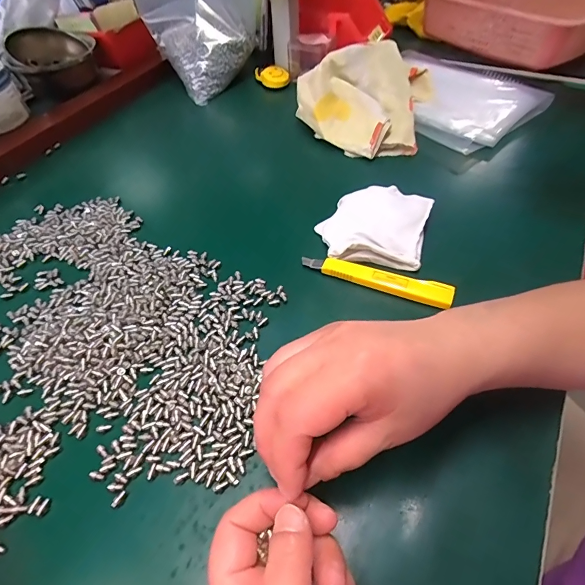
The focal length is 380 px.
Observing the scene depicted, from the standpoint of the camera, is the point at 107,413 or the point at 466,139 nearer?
the point at 107,413

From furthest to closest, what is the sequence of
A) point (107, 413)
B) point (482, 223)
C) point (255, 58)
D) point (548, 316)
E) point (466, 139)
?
point (255, 58)
point (482, 223)
point (466, 139)
point (107, 413)
point (548, 316)

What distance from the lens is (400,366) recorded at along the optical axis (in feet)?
0.589

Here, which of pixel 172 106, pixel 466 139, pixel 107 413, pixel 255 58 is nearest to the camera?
pixel 107 413

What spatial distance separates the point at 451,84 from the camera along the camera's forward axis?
1.766 ft

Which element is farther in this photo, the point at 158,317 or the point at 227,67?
the point at 227,67

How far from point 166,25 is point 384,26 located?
0.348 meters

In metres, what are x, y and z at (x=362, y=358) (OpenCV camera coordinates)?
(0.032, 0.031, 0.175)

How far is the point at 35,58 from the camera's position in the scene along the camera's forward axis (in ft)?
1.871

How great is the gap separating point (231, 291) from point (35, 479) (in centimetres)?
19.0

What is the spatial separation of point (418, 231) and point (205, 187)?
59.4 cm

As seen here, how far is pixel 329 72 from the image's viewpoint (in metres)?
0.488

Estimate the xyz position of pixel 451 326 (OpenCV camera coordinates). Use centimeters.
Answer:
(9.0, 1.9, 21.5)

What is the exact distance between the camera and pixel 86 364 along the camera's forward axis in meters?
0.292

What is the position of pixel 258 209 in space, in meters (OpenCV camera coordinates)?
(-0.073, -0.176, 0.809)

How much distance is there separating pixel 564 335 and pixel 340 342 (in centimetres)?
15.4

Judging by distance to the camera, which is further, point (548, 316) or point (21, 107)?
point (21, 107)

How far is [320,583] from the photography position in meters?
0.172

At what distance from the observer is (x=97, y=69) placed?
0.577m

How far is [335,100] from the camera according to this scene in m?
0.484

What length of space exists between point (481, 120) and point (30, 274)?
1.752 feet

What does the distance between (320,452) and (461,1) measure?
2.322ft

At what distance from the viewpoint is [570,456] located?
0.420 metres
